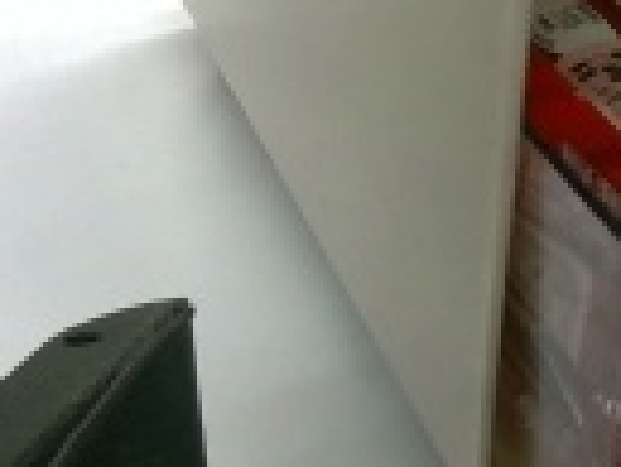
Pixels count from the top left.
What's the camera depth reading for point (334, 339)?
=> 17.8 centimeters
Point (421, 142) is how far from the camera?
=> 10.4 centimeters
What's the distance to point (392, 194) from the camera position?
=> 12.0 centimeters
From the camera's point of view, which is nearer: point (522, 281) or point (296, 459)?
=> Point (522, 281)
From the camera, how far is point (498, 113)?
=> 7.3 centimeters
